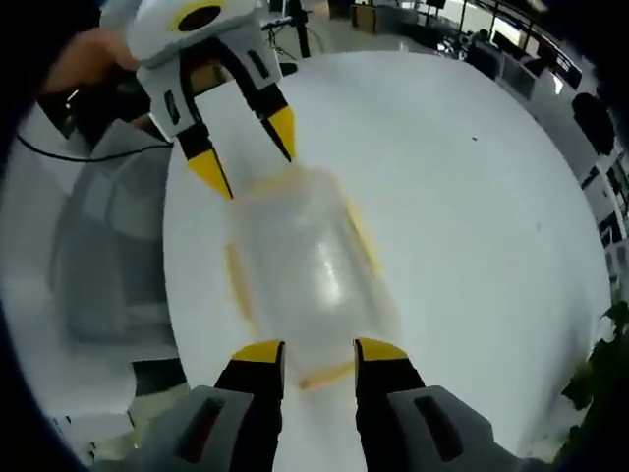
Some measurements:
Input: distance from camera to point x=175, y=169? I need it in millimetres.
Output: About 318 millimetres.
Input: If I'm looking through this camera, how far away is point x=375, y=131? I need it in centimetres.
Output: Looks like 30.3 centimetres.
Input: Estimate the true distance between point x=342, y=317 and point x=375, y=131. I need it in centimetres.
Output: About 29.0 centimetres apart.
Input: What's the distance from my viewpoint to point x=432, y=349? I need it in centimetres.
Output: That's 18.6 centimetres.
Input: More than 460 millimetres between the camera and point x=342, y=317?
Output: No
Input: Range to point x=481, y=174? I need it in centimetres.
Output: Estimated at 26.2 centimetres.
